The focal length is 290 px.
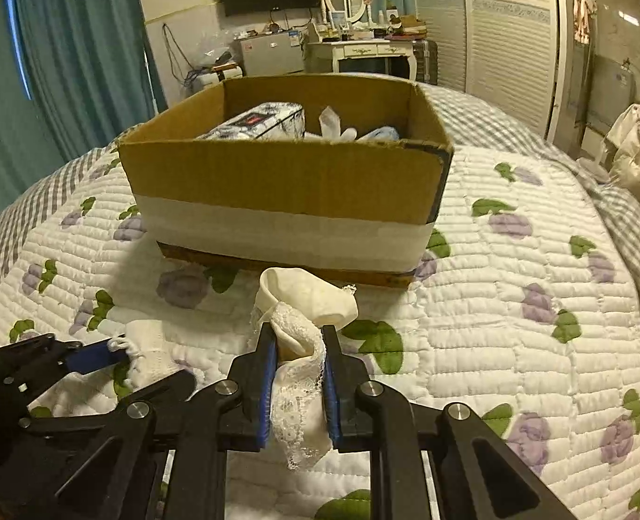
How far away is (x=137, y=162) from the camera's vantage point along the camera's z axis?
0.511 feet

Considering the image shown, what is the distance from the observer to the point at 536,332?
0.156 meters

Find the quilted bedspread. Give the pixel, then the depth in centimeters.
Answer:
(508, 317), 16.7 centimeters

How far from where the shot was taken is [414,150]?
0.428ft

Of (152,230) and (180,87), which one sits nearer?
(152,230)

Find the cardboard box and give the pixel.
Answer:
(278, 176)

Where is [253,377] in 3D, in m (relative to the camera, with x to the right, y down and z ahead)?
(-0.020, 0.036, 0.081)

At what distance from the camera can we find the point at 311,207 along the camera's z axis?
0.161 meters

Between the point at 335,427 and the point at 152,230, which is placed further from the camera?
the point at 152,230

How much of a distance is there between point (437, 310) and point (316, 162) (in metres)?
0.124

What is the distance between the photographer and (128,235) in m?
0.252

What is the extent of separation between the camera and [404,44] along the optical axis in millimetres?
1694

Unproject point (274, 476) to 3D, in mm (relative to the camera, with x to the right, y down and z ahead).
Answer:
(-21, 113, 119)

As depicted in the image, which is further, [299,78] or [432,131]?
[299,78]

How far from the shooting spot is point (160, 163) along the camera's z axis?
0.502 feet

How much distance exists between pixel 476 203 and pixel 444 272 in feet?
0.340

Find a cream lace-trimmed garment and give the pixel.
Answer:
[302, 317]

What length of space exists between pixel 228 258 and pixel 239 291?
2.7 cm

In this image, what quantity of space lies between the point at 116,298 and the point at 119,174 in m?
0.222

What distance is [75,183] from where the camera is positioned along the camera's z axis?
0.347 m
